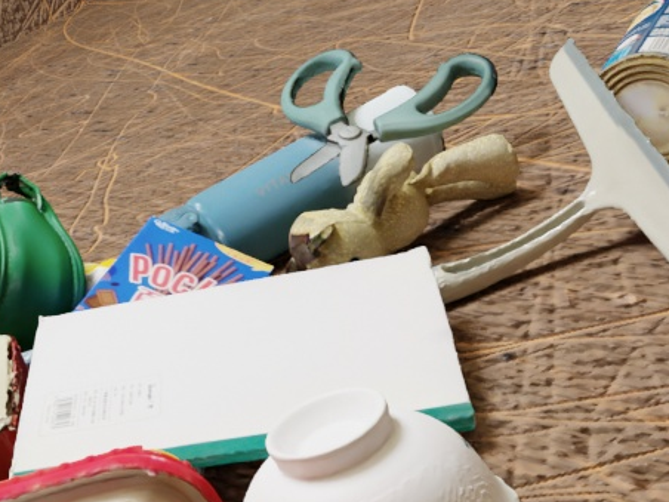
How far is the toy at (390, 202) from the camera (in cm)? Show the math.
Opposite edges: (289, 253), (507, 140)
Real span across the view: about 14.8 cm
Span in the image = sqrt((507 - 289)^2 + (253 - 140)^2) = 246 px
Focal length: about 1360 px
Distance = focal length * real span / span in the image = 1360 * 14.8 / 246 = 81.8 cm
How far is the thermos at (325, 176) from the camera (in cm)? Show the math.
Opposite edges: (176, 224), (414, 91)
Real span across the view: about 18.4 cm
Span in the image = sqrt((414 - 176)^2 + (224 - 91)^2) = 273 px
Distance = focal length * real span / span in the image = 1360 * 18.4 / 273 = 91.7 cm
